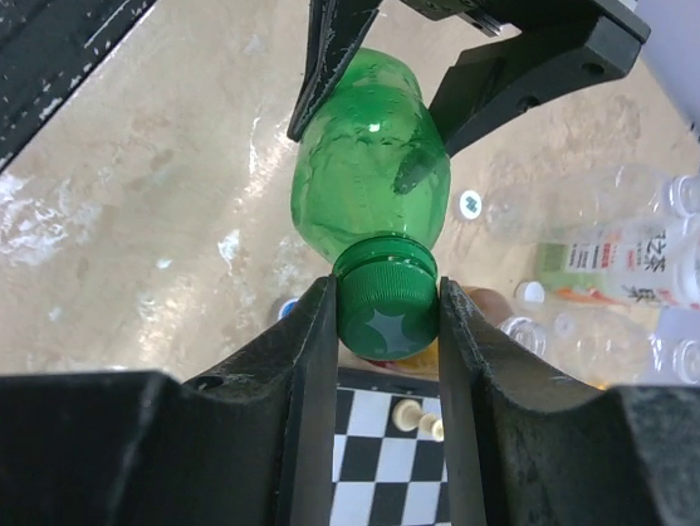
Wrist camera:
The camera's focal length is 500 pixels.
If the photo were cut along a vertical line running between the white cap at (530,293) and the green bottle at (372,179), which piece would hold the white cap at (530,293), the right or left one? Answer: right
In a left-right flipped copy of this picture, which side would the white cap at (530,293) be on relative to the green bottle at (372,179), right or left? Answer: left
